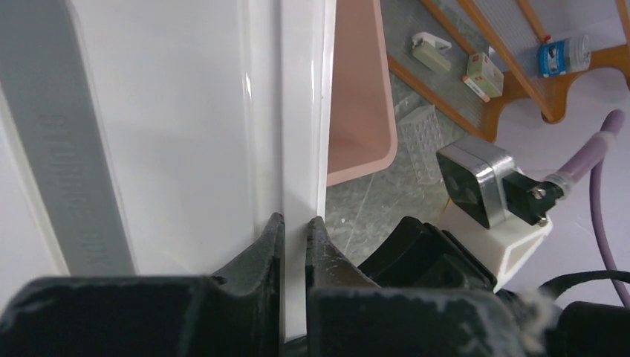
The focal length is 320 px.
What's the distance from my viewpoint to the point at [307, 172]? Round it.
Answer: About 14 centimeters from the camera.
Please tell me the depth of the point at [338, 114] as seen from the camera. Round it.
Answer: It's about 40 centimeters away.
Along the viewing direction, how far away is the point at [370, 54]? Round it.
Answer: Close to 34 centimeters.
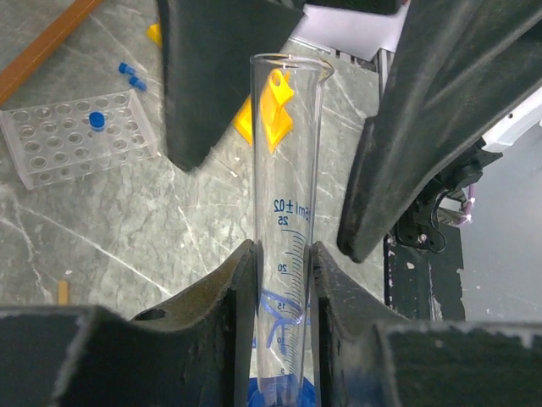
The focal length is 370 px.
What's the distance from my viewpoint to the point at [302, 277]? Round it.
Answer: About 12 centimeters from the camera.
Please tell me the depth of the point at [73, 58] as seen from the camera. Round it.
Answer: It's about 47 centimeters away.
Along the viewing direction, how far away is the point at [261, 296]? Round it.
Answer: Close to 13 centimeters.
